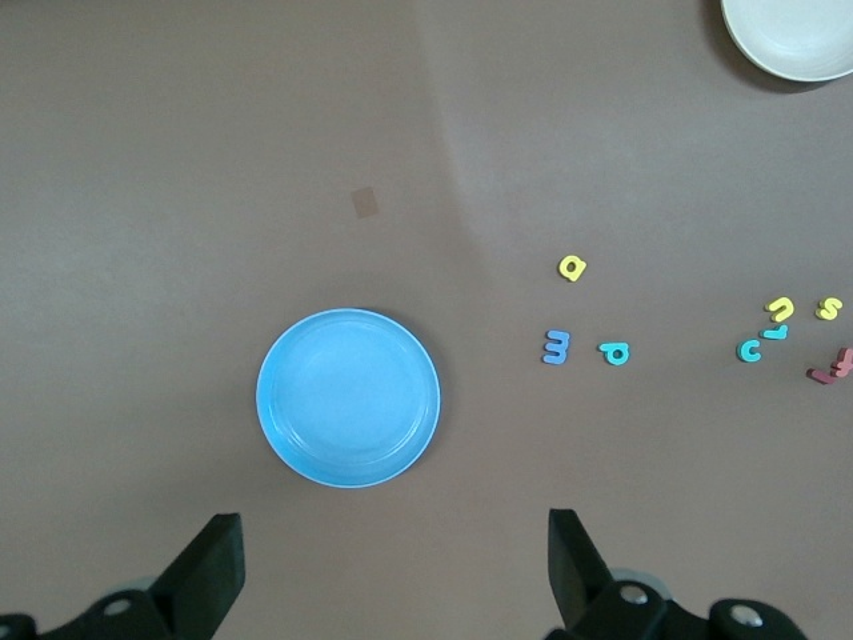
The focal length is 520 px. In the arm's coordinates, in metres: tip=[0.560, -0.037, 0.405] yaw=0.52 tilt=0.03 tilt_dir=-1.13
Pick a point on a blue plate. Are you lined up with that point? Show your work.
Blue plate: pixel (347, 398)
Spot straight below the gripper: (422, 337)
Error right in the picture ≈ -0.086 m
Error up in the picture ≈ -0.065 m
Picture right, in the arm's axes = (cos(yaw), sin(yaw)) = (cos(0.52), sin(0.52)) = (0.868, 0.497)
Picture up, in the arm's axes = (-sin(yaw), cos(yaw)) = (-0.497, 0.868)
Move = error right × picture right + error up × picture up = -0.086 × (0.868, 0.497) + (-0.065) × (-0.497, 0.868) = (-0.042, -0.099) m
Target = tip + move = (0.560, -0.037) + (-0.042, -0.099) = (0.518, -0.136) m
Distance to move = √((-0.042)² + (-0.099)²) = 0.108 m
Lined up (within 0.02 m)? 0.108 ≥ 0.02, so no
